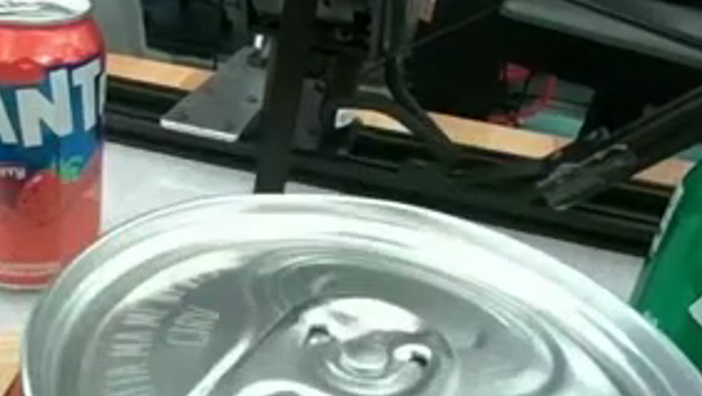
Query: Tell which is farther away: the spot at pixel 359,337 or the spot at pixel 561,61. Use a full sentence.
Result: Between the spot at pixel 359,337 and the spot at pixel 561,61, the one lying at greater depth is the spot at pixel 561,61.
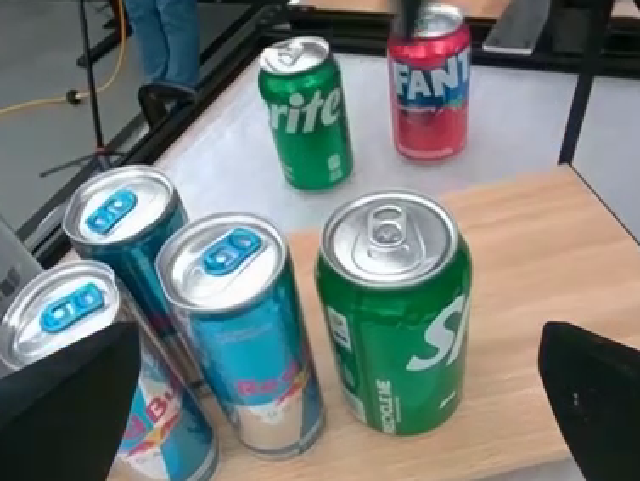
Query: Tell which is farther away: the spot at pixel 155,311 or the spot at pixel 272,101. Use a full sentence.
Result: Between the spot at pixel 155,311 and the spot at pixel 272,101, the one lying at greater depth is the spot at pixel 272,101.
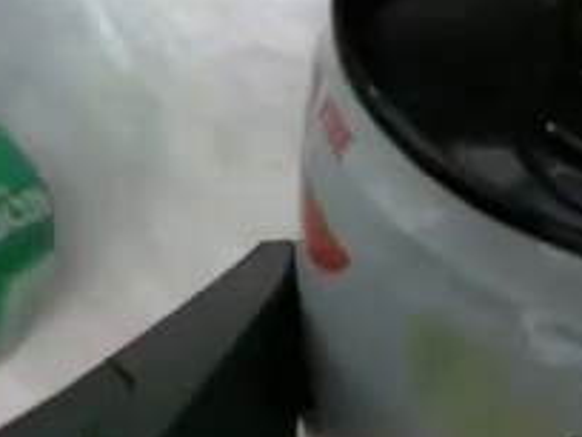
Query: Tell which is farther away: the spot at pixel 243,189 or the spot at pixel 460,75. Use a full sentence.
Result: Between the spot at pixel 243,189 and the spot at pixel 460,75, the one lying at greater depth is the spot at pixel 243,189.
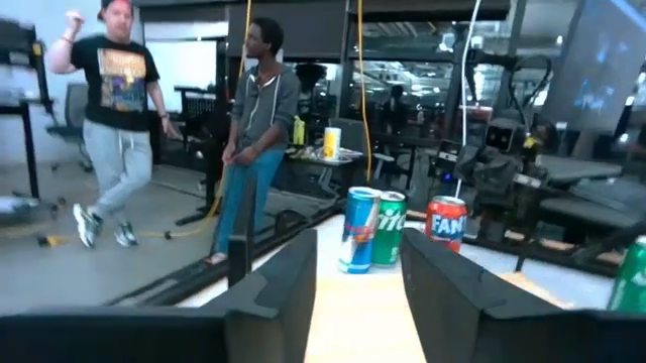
Query: Tell which is farther away: the spot at pixel 392,298 or the spot at pixel 152,261. Use a full sentence.
Result: Between the spot at pixel 392,298 and the spot at pixel 152,261, the one lying at greater depth is the spot at pixel 152,261.
